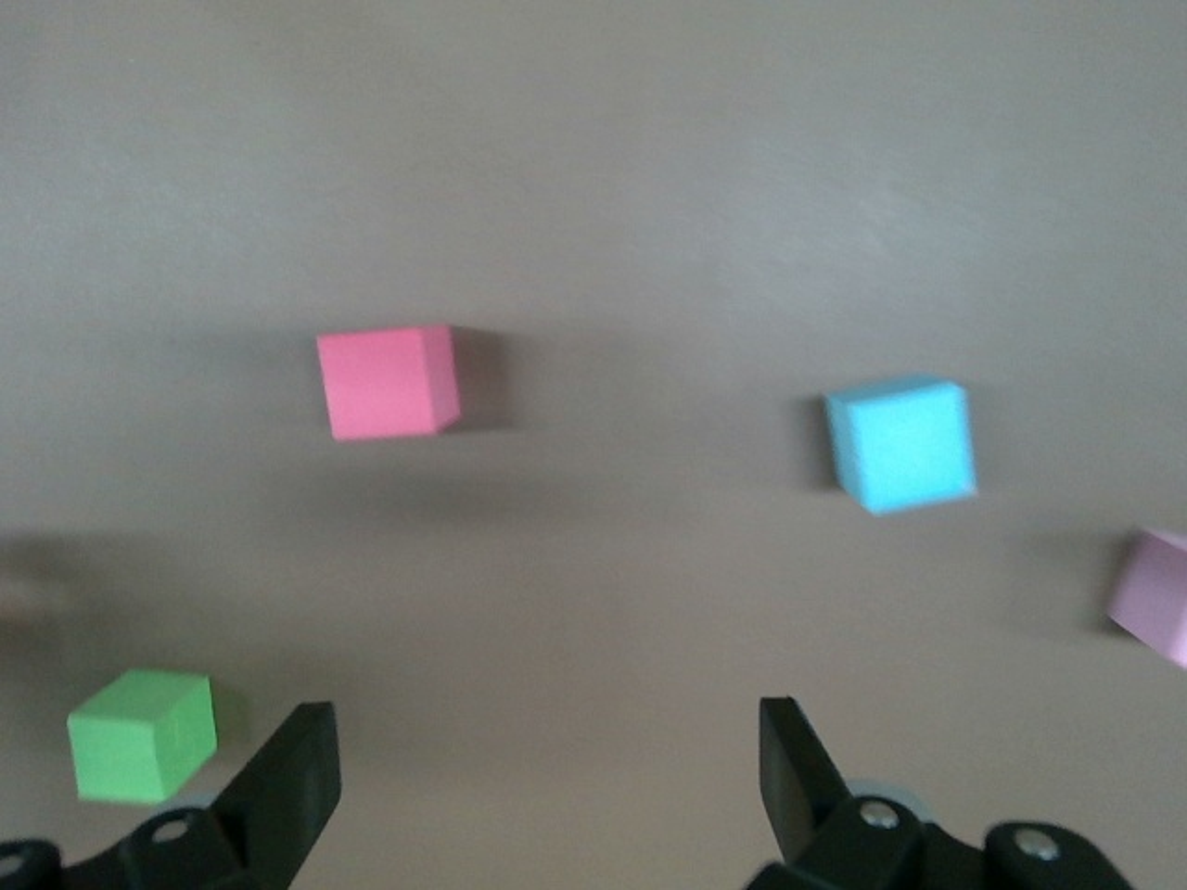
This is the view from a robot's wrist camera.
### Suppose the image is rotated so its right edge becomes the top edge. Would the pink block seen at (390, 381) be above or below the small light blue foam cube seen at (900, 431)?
below

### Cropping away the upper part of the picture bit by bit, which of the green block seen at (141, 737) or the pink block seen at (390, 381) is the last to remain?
the green block

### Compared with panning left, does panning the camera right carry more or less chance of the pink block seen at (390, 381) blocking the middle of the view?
less

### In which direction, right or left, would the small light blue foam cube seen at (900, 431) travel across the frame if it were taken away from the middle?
right

